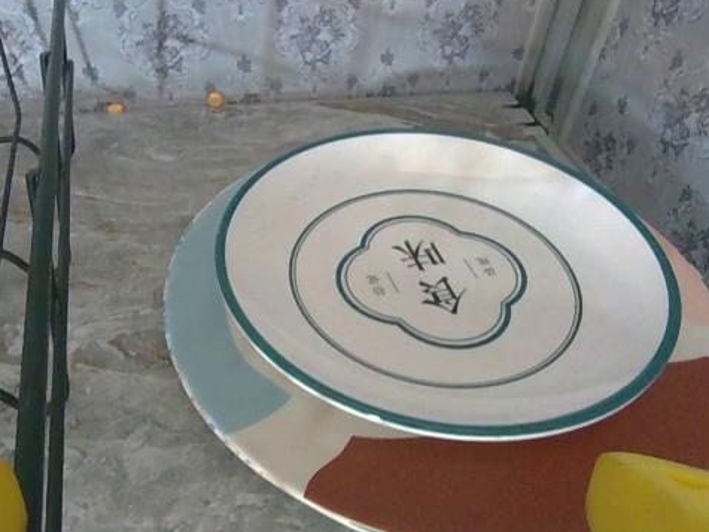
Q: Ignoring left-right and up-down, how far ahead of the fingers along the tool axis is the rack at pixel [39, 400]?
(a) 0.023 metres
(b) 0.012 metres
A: (a)
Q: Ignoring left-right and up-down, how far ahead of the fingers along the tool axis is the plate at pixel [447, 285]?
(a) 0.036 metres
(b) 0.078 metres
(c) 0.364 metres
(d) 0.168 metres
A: (d)
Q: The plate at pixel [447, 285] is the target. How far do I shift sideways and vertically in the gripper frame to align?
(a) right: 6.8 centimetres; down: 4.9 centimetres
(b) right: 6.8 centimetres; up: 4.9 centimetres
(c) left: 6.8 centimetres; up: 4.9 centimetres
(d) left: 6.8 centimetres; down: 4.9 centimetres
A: (a)
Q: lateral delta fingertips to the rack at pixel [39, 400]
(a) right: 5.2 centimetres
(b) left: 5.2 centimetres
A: (b)
